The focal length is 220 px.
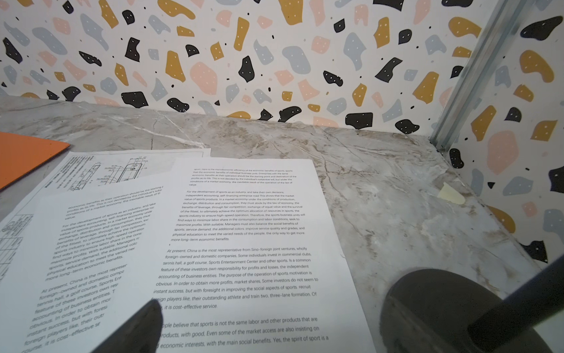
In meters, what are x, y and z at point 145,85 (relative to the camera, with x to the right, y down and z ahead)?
(-0.299, -0.185, 0.475)

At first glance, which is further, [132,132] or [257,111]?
[257,111]

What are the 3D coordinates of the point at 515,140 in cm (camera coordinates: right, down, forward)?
(33.8, -4.8, 34.1)

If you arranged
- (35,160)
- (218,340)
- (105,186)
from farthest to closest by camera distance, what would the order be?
(35,160)
(105,186)
(218,340)

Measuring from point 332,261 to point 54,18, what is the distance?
63.8 centimetres

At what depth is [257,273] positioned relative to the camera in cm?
20.6

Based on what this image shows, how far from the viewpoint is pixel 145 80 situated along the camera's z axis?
469mm

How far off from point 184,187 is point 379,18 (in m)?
0.403

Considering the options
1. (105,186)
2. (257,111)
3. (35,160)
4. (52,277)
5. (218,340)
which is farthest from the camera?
(257,111)

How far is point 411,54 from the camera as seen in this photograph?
41.2cm

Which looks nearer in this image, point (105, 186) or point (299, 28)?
point (105, 186)

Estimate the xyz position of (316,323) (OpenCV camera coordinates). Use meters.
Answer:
(0.027, 0.111, 0.178)

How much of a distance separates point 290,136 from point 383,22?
23.4cm

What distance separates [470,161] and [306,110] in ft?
1.016

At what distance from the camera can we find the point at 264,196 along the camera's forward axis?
286mm

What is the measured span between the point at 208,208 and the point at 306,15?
347mm

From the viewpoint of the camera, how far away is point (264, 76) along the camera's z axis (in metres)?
0.449

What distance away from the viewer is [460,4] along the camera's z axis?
0.370m

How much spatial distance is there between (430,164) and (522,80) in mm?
158

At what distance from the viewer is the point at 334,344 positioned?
0.553 feet

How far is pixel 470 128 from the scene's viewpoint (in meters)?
0.421

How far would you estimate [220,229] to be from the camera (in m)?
0.241

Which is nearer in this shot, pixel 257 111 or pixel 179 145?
pixel 179 145
